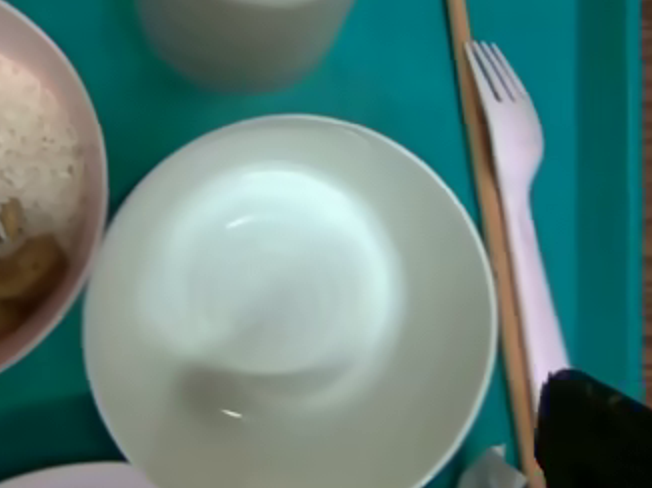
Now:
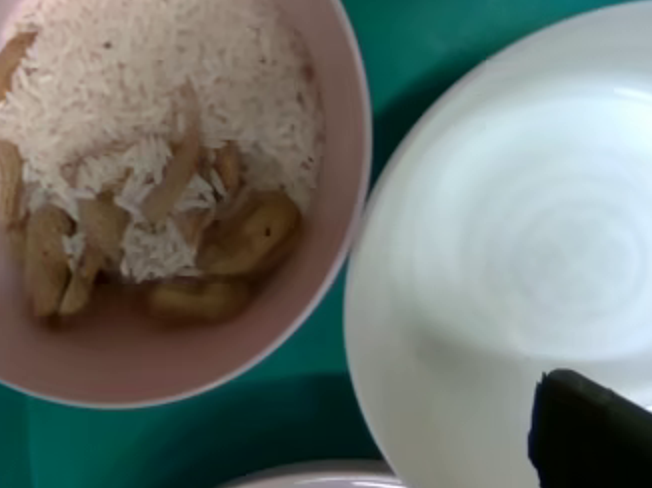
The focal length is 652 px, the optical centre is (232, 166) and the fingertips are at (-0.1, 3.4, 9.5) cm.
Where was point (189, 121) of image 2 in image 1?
out of view
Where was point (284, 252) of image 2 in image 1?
[49, 284]
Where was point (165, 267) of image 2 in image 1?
out of view
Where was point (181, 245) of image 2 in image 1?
out of view
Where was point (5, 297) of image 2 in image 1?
out of view
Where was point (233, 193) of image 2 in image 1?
[12, 237]
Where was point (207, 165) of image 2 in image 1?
out of view
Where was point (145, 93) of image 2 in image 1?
out of view
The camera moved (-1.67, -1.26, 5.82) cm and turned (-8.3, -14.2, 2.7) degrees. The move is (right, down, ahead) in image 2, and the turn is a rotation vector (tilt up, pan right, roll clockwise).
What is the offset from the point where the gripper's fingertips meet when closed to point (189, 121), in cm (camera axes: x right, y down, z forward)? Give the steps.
Same point in image 1: out of view, so can't triangulate
Depth ≈ 15.8 cm
Right of the camera = (x − centre x) × depth ÷ focal length = (189 − 232) × 15.8 ÷ 652 = -1.0 cm
Down from the camera = (y − centre y) × depth ÷ focal length = (121 − 166) × 15.8 ÷ 652 = -1.1 cm
Offset = (right, down, depth) − fingertips = (-1.0, -1.1, 15.8) − (-0.1, 3.4, 9.5) = (-0.9, -4.5, 6.3) cm
Between the fingers? no
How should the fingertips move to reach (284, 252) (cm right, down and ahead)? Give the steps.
Same point in image 1: (49, 284)
Lens distortion: small
Without the rotation = (49, 284) rotated by (8.3, 14.2, -2.7) degrees = (220, 190)
Shift in x = 220 − 284 = -64 px
Pixels from centre = 220 − 232 = -12 px
Depth = (focal length × move right − pixels from centre × move ahead) ÷ shift = (652 × (-1.67) − (-12) × 5.82) ÷ (-64) = (-1088.84 − (-69.84)) ÷ (-64) = -1019 ÷ (-64) = 15.9 cm
Right of the camera = (x − centre x) × depth ÷ focal length = (284 − 232) × 15.9 ÷ 652 = 1.3 cm
Down from the camera = (y − centre y) × depth ÷ focal length = (252 − 166) × 15.9 ÷ 652 = 2.1 cm
Offset = (right, down, depth) − fingertips = (1.3, 2.1, 15.9) − (-0.1, 3.4, 9.5) = (1.4, -1.3, 6.4) cm
Between the fingers? no
